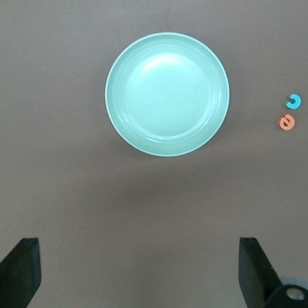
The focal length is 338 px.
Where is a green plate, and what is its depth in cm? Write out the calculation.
Location: (168, 93)
Endpoints: (104, 94), (229, 94)
Span in pixels = 229 - 104 = 125 px
Actual span ≈ 19.8 cm
Depth = focal length · actual span / span in pixels = 338 · 19.8 / 125 = 53.5 cm
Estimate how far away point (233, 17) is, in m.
0.544
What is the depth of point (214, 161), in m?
0.582
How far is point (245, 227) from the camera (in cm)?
60.2
